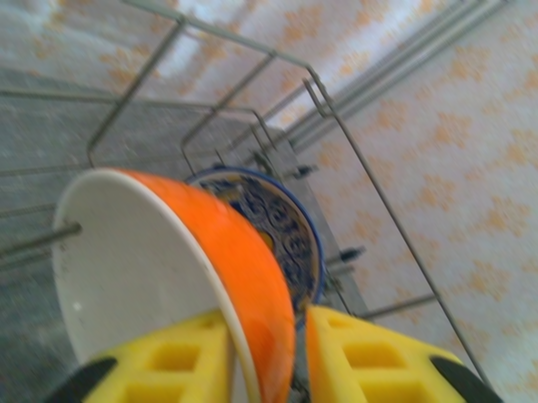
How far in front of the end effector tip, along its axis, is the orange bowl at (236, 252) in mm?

5 millimetres.

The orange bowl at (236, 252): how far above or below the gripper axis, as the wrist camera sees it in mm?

Up 20 millimetres.

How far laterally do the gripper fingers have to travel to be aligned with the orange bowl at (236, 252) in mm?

Left 10 millimetres.

